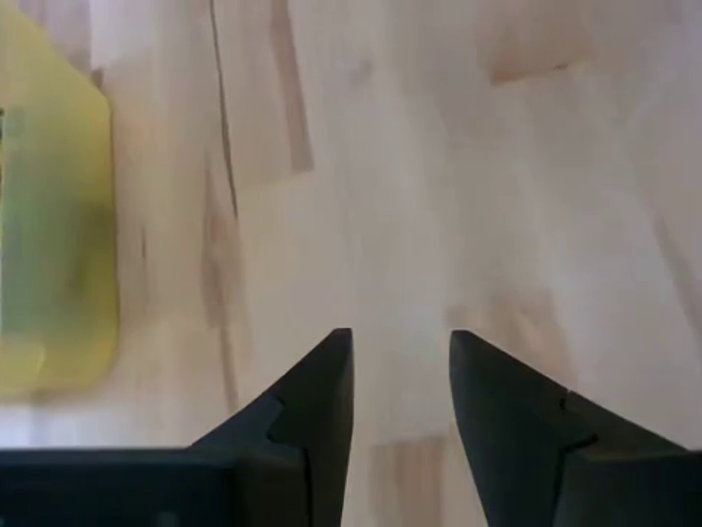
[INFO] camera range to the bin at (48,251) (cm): 21.0
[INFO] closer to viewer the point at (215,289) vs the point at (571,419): point at (571,419)
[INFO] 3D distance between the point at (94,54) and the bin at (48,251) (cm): 15.2
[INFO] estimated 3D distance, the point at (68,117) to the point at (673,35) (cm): 28.2
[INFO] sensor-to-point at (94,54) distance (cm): 29.4
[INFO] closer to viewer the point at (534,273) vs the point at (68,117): point at (534,273)
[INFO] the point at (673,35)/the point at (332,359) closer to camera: point at (332,359)
